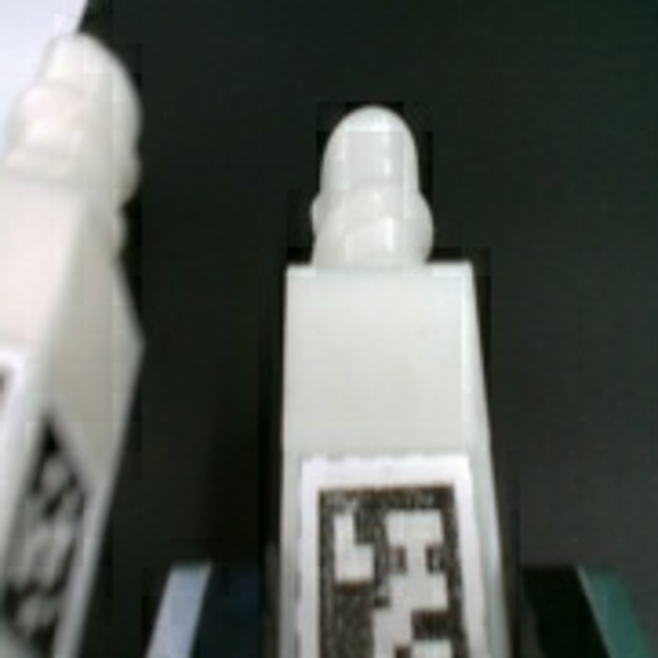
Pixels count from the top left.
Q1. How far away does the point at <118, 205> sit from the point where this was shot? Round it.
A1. approx. 5 inches

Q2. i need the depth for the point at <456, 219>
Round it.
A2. approx. 5 inches

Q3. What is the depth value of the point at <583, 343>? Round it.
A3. approx. 5 inches

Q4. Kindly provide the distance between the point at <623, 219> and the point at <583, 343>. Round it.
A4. approx. 1 inch

